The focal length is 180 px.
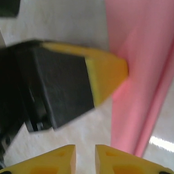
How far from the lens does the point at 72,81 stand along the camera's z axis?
10.1 cm

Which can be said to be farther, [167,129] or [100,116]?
[100,116]

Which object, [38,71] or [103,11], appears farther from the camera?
[103,11]

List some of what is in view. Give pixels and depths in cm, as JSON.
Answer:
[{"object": "paper", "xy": [157, 61], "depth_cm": 12.1}]

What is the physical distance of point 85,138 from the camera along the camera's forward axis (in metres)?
0.194

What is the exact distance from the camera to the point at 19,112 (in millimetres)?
105

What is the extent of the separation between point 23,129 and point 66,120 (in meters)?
0.251

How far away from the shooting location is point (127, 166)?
0.231 ft

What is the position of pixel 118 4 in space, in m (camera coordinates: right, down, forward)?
(0.024, -0.063, 0.135)

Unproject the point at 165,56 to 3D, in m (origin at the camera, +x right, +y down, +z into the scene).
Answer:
(0.052, -0.020, 0.116)

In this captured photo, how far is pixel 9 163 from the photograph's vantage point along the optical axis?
1.450 feet

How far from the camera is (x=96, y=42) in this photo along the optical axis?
15.8cm

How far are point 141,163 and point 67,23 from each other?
0.503 feet

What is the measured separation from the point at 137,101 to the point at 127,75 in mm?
21

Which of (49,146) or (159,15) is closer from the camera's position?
(159,15)

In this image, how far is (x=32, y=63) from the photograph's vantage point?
9.7 cm

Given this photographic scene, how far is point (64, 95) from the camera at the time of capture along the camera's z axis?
0.103 metres

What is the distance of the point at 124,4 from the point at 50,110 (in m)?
0.094
